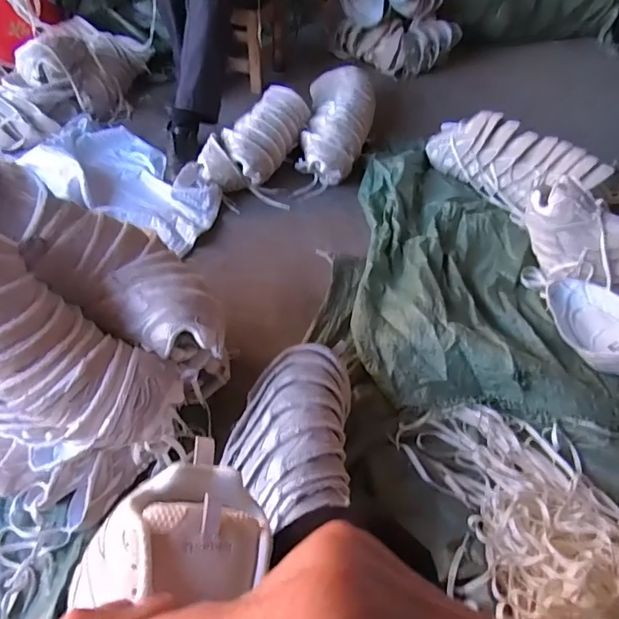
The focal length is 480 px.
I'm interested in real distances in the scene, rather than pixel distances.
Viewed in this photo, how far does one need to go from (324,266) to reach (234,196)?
1.265ft

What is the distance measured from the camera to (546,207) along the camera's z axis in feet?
3.43

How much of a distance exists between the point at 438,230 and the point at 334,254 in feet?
0.89

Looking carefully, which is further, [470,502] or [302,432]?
[470,502]

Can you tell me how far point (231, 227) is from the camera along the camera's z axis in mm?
1266

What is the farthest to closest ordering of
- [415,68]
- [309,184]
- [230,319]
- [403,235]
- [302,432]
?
[415,68], [309,184], [403,235], [230,319], [302,432]

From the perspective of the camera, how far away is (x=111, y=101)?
5.412ft

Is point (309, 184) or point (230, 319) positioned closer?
point (230, 319)

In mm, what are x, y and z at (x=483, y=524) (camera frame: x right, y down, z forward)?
(266, 327, 732)

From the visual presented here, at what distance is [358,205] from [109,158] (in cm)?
75.2

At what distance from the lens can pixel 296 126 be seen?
4.655ft

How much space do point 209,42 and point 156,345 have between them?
3.385 ft

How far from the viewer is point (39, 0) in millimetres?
1611

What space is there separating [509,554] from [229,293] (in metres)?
0.72

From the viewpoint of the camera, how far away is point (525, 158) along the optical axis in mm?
1256

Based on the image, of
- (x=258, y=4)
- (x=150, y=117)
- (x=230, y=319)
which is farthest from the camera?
(x=150, y=117)

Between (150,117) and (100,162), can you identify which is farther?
(150,117)

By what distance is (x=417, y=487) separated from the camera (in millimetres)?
766

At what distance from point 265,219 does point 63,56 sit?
83.0 cm

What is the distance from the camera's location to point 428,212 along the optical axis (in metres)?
1.29

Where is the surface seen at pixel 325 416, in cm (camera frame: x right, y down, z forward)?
(2.4, 15.9, 71.2)

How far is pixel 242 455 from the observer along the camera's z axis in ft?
2.28

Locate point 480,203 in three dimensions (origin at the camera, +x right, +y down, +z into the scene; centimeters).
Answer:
(45.8, -28.4, 128.5)
